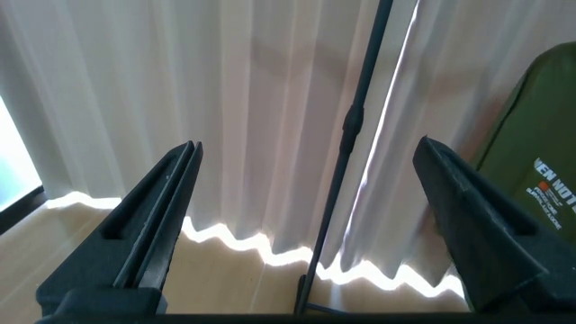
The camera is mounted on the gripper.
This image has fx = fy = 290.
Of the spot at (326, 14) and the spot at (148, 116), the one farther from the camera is the spot at (148, 116).
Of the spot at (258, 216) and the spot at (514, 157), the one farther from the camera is the spot at (258, 216).
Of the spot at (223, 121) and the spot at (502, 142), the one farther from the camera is the spot at (223, 121).
